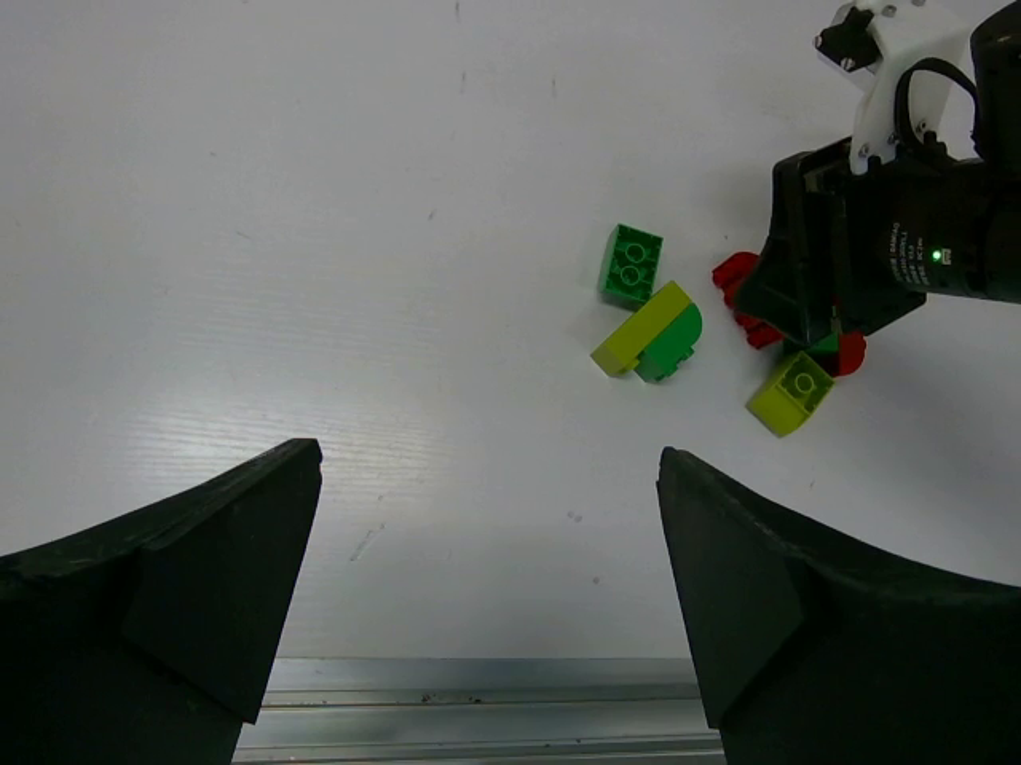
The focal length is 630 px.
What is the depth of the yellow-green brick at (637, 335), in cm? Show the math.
Actual span ≈ 6.8 cm
Edges: (604, 368), (683, 293)
Apparent span = √((683 - 604)² + (368 - 293)²) = 109 px
Distance from the camera = focal length · actual span / apparent span = 630 · 6.8 / 109 = 39.3 cm
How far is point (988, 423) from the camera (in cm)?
44.5
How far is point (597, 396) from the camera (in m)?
0.401
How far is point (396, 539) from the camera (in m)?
0.365
